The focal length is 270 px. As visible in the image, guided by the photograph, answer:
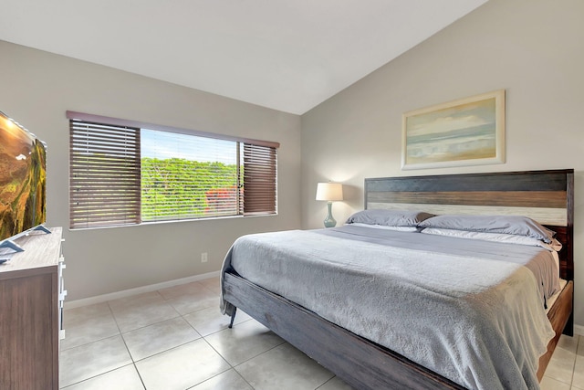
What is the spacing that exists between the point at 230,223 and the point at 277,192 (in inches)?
36.3

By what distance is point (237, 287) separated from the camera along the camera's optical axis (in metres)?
2.17

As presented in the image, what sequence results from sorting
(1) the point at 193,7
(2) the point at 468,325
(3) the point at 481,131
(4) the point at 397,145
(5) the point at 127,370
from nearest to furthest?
(2) the point at 468,325 < (5) the point at 127,370 < (1) the point at 193,7 < (3) the point at 481,131 < (4) the point at 397,145

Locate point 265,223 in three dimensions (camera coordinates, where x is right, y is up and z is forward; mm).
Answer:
(-389, -424, 4098)

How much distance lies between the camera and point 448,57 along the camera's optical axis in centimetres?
293

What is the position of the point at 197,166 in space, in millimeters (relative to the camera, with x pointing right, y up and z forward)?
(-1195, 358, 3461)

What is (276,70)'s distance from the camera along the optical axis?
325 centimetres

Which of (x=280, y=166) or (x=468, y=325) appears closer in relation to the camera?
(x=468, y=325)

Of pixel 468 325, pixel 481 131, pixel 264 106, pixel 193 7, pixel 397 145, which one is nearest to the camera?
pixel 468 325

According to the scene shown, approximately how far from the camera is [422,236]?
252 centimetres

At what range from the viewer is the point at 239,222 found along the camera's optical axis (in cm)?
382

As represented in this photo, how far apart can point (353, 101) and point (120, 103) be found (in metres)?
2.84

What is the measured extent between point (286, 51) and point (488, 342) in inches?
117

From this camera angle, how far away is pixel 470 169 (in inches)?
110

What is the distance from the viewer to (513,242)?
2137 mm

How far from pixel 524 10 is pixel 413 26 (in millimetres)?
919

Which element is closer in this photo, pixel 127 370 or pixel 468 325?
pixel 468 325

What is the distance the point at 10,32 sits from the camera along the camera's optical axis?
2.24 m

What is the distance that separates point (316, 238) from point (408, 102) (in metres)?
2.12

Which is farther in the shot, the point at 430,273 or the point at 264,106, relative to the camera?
the point at 264,106

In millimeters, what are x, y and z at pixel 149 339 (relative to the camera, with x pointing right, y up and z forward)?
(-1109, -1120, 2125)

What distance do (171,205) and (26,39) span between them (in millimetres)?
1902

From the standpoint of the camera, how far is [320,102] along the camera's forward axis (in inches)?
165
